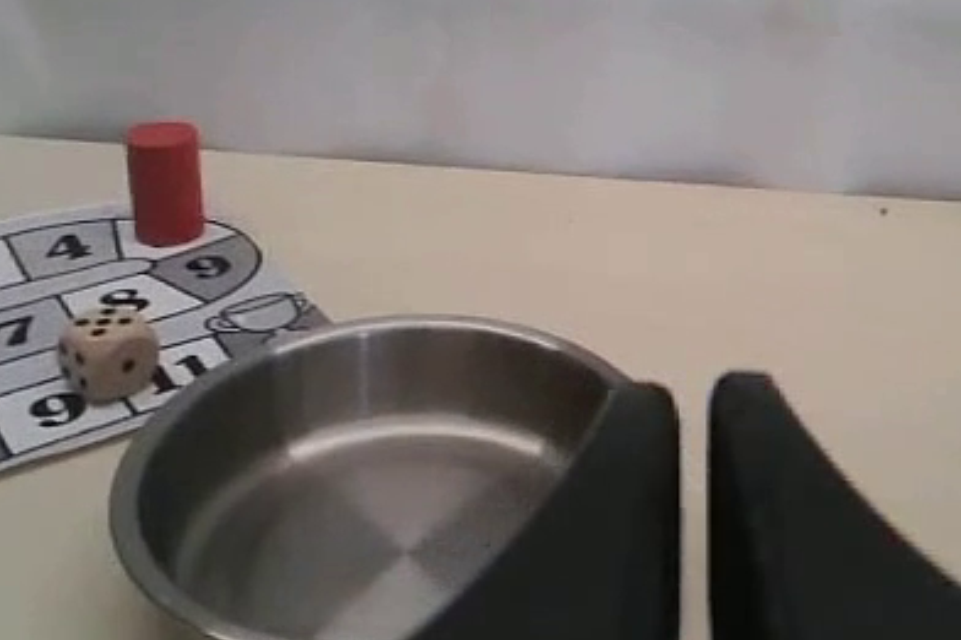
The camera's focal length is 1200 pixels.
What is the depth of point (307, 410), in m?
0.465
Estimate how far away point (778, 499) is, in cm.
9.0
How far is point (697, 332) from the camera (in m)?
0.570
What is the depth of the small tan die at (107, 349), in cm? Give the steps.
Actual size ≈ 3.7 cm
Endpoints: (107, 310), (107, 400)
Size in pixels = 400 - 310 = 90 px
Depth = focal length × actual size / size in pixels = 1200 × 3.7 / 90 = 49.3 cm
